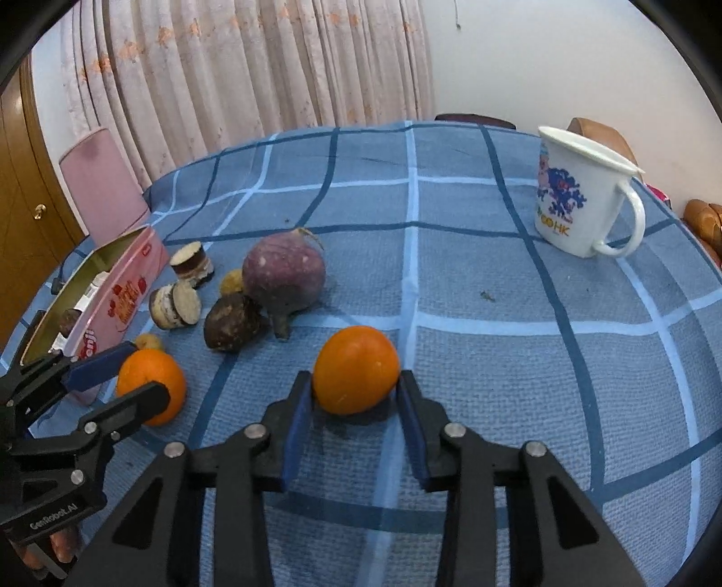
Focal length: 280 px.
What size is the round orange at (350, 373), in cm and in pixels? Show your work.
Physical size ~ 3.9 cm
Endpoints: (320, 404), (387, 338)
Size in the image = sqrt((387 - 320)**2 + (404 - 338)**2) = 94 px
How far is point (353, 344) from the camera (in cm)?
10.7
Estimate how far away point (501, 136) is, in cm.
26.9
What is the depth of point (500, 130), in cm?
27.5
